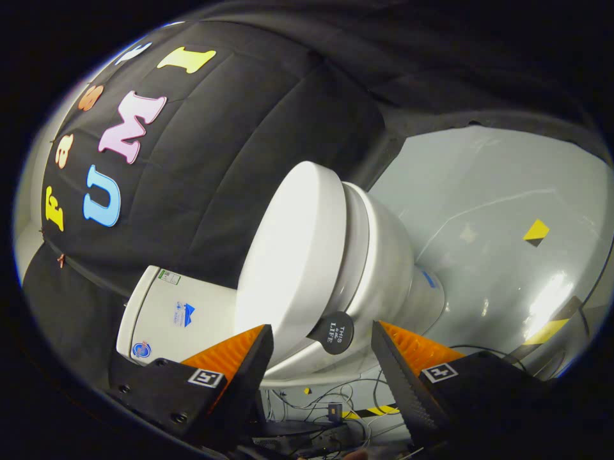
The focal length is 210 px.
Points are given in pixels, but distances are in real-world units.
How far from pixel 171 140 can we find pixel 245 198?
1.449ft

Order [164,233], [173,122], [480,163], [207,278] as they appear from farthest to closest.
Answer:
[207,278] > [164,233] > [173,122] > [480,163]

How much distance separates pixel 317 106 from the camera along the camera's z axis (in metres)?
0.696

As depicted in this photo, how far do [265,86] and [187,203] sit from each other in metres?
0.627

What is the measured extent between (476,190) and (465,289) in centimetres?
31.1

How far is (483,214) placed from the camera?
1.261 ft

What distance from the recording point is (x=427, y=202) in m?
0.581

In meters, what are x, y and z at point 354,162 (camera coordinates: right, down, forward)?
(0.204, -0.341, 0.859)

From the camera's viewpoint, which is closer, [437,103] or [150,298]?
[150,298]

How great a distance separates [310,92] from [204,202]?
669 millimetres

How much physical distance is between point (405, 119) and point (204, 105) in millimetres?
842

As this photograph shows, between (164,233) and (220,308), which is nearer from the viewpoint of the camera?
(220,308)

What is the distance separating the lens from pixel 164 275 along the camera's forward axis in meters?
0.473

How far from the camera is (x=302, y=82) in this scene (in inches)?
24.61

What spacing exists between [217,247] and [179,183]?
381 millimetres

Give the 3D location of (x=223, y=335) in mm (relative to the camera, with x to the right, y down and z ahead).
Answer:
(-195, 271, 392)

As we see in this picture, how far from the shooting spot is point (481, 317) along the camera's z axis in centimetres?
29.0

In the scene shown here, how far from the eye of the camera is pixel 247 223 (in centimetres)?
89.6

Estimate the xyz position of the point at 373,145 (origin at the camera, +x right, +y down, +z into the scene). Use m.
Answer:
(0.290, -0.435, 0.833)

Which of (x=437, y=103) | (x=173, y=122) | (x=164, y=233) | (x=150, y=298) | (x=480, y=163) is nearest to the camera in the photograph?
(x=150, y=298)

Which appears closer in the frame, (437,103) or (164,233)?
(437,103)

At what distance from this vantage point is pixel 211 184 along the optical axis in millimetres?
770

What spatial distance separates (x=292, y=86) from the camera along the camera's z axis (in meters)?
0.630
